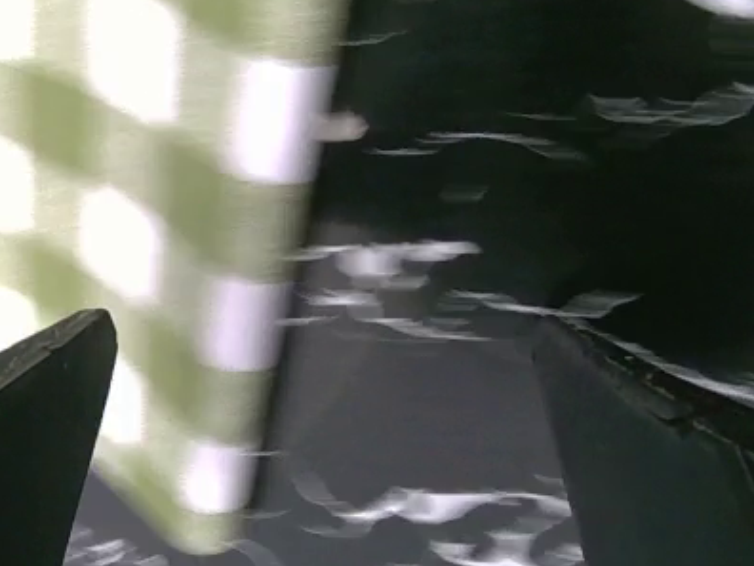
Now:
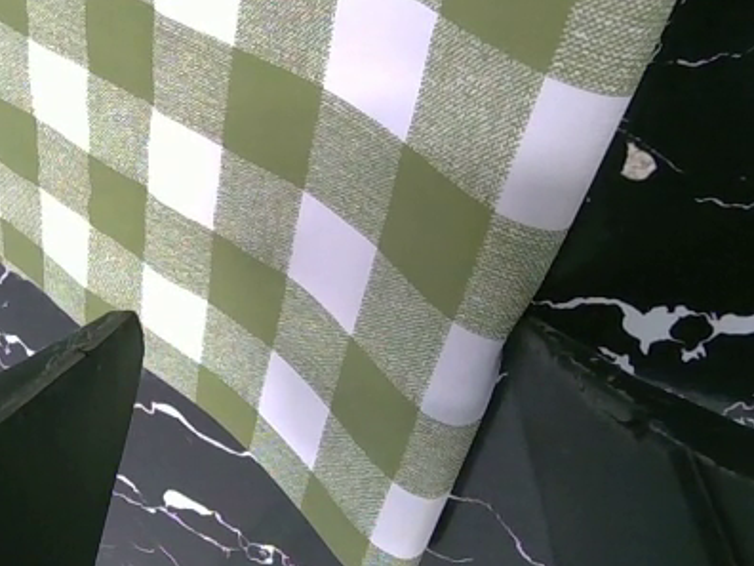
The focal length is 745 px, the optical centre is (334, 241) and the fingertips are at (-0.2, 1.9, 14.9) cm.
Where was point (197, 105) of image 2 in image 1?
[5, 120]
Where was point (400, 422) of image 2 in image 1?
[195, 380]
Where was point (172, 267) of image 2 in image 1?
[0, 271]
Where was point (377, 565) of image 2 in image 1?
[193, 525]
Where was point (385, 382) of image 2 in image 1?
[180, 345]
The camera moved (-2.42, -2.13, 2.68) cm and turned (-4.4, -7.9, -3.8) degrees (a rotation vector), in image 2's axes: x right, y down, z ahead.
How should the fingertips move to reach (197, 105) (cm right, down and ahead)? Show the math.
Match in image 1: (5, 120)
Lens distortion: small
Without the rotation = (5, 120) rotated by (4.4, 7.9, 3.8) degrees = (127, 50)
Shift in x = 127 - 197 = -70 px
Pixels from centre = 127 - 334 = -207 px
Depth = (focal length × move right - pixels from centre × move ahead) / shift = (745 × (-2.42) - (-207) × 2.68) / (-70) = (-1802.9 - (-554.76)) / (-70) = -1248.14 / (-70) = 17.8 cm
Right of the camera = (x - centre x) × depth / focal length = (197 - 334) × 17.8 / 745 = -3.3 cm
Down from the camera = (y - centre y) × depth / focal length = (105 - 241) × 17.8 / 745 = -3.2 cm
Offset = (right, down, depth) - fingertips = (-3.3, -3.2, 17.8) - (-0.2, 1.9, 14.9) = (-3.1, -5.1, 2.9) cm
If I closed now, would that point be between the fingertips? no
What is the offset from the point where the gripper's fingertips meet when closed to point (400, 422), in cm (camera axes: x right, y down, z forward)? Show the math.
Match in image 1: (195, 380)
Lens distortion: small
Without the rotation = (195, 380) rotated by (4.4, 7.9, 3.8) degrees = (293, 314)
Shift in y = 314 - 422 = -108 px
Pixels from centre = 314 - 241 = 73 px
Depth = (focal length × move down - pixels from centre × move ahead) / shift = (745 × (-2.13) - 73 × 2.68) / (-108) = (-1586.85 - 195.64) / (-108) = -1782.49 / (-108) = 16.5 cm
Right of the camera = (x - centre x) × depth / focal length = (400 - 334) × 16.5 / 745 = 1.5 cm
Down from the camera = (y - centre y) × depth / focal length = (422 - 241) × 16.5 / 745 = 4.0 cm
Offset = (right, down, depth) - fingertips = (1.5, 4.0, 16.5) - (-0.2, 1.9, 14.9) = (1.7, 2.1, 1.6) cm
If I closed now, would that point be between the fingertips? no
